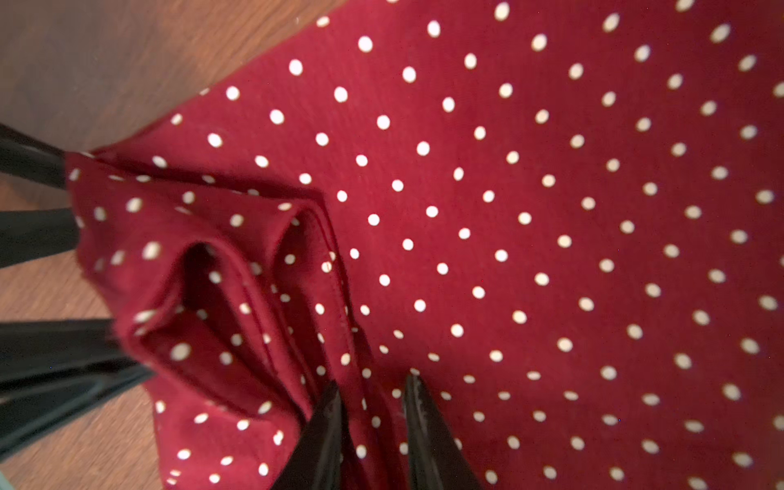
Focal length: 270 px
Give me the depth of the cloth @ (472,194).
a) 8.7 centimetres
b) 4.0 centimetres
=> a
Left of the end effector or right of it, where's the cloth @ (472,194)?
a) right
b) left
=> a
